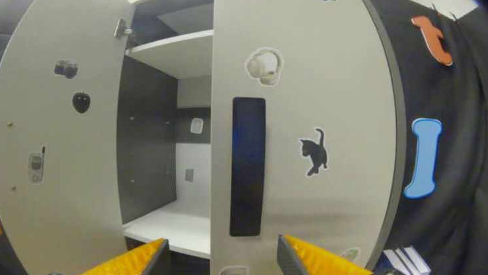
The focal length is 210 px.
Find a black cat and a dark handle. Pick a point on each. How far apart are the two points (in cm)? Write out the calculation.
Black cat: pixel (314, 152), depth ≈ 23.0 cm
Dark handle: pixel (248, 166), depth ≈ 23.2 cm
Difference in the image plane ≈ 8.1 cm
Depth difference = 23.2 - 23.0 = 0.2 cm
Total distance = √(difference in the image plane² + depth difference²) = √(8.1² + 0.2²) = 8.1 cm
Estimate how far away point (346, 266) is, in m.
0.09
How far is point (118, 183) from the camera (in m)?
0.39
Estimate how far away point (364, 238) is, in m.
0.23
